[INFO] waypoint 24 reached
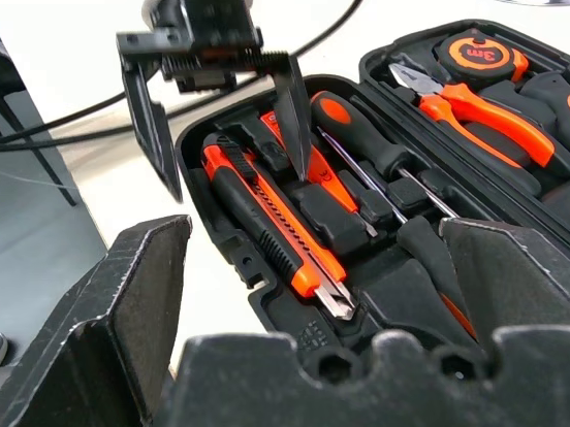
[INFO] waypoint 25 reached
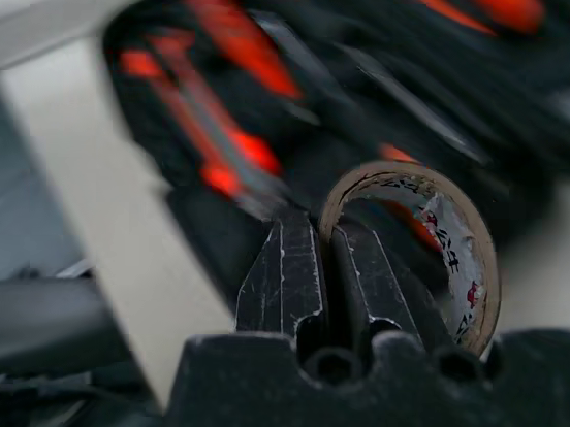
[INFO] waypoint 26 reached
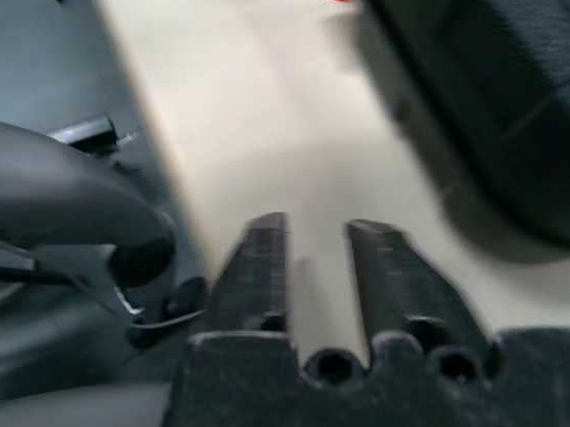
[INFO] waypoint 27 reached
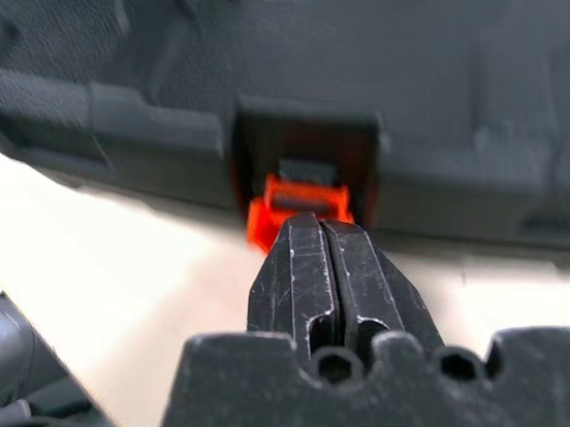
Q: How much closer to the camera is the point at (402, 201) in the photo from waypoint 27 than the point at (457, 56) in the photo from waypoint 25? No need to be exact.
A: 91mm
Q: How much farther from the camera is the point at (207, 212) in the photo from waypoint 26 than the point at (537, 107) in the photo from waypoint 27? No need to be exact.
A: 42mm
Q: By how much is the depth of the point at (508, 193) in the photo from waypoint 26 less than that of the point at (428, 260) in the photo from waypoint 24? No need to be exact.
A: 78mm
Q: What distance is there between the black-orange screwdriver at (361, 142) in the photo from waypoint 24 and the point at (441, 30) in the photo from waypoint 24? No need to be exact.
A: 145mm
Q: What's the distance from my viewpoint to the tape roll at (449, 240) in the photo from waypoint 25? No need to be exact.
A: 118mm
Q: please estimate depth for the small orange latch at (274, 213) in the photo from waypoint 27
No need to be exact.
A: 111mm
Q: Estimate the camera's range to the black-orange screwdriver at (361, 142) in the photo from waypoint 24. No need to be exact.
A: 260mm
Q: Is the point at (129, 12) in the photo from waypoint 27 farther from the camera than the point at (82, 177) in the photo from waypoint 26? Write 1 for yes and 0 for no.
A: 0
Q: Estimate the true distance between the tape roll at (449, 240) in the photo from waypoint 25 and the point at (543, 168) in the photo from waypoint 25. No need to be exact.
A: 81mm
